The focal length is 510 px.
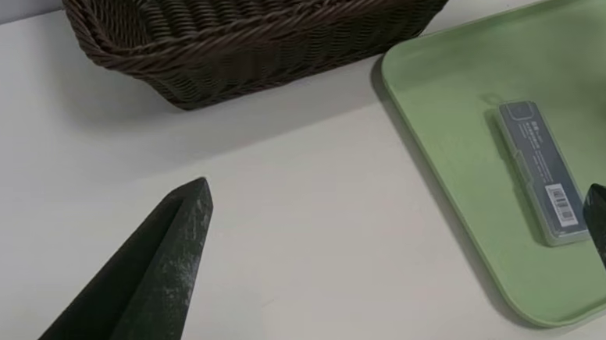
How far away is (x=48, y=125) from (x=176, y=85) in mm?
131

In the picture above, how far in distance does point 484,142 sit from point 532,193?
0.200 feet

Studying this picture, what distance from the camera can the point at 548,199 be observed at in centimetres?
34.7

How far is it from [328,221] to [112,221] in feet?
0.525

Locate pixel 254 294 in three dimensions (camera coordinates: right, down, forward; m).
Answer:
(-0.033, 0.086, 0.348)

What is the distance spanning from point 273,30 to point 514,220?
21.6 cm

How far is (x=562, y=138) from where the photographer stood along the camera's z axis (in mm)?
390

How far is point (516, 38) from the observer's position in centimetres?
45.1

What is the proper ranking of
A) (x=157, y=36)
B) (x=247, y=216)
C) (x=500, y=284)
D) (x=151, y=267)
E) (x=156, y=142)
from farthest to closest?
(x=157, y=36) → (x=156, y=142) → (x=247, y=216) → (x=500, y=284) → (x=151, y=267)

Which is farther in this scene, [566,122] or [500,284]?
[566,122]

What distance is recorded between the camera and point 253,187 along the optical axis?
1.289 feet

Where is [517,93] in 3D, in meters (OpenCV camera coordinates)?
(0.183, -0.066, 0.418)

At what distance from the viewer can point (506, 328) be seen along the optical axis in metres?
0.317

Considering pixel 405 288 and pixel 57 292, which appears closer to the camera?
pixel 405 288

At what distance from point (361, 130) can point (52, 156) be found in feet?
0.806

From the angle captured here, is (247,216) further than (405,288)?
Yes

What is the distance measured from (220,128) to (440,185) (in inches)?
7.20

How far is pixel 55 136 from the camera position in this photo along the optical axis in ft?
1.426

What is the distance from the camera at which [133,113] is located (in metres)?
0.440

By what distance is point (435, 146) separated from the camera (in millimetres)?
395

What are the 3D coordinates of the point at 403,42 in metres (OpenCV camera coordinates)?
(0.088, -0.110, 0.440)

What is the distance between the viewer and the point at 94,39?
13.49 inches

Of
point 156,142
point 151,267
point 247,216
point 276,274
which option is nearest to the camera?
point 151,267
